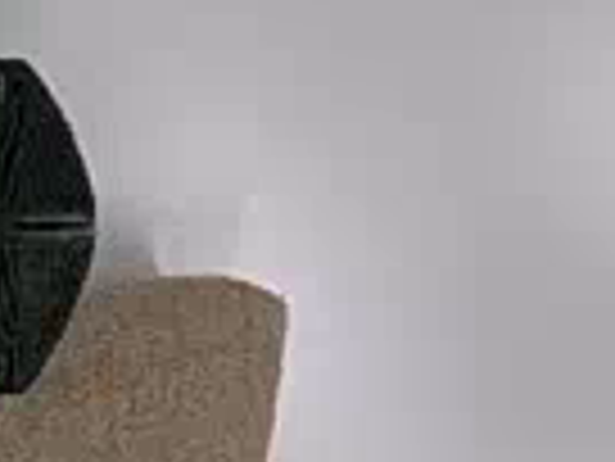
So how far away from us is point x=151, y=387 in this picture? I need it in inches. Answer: 10.7 inches
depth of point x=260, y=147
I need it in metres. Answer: 0.306 metres
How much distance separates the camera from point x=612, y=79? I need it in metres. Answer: 0.454 metres
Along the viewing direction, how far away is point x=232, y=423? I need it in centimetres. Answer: 28.2 centimetres
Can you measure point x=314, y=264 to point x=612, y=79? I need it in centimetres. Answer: 20.2 centimetres
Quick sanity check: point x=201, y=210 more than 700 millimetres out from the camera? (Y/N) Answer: N
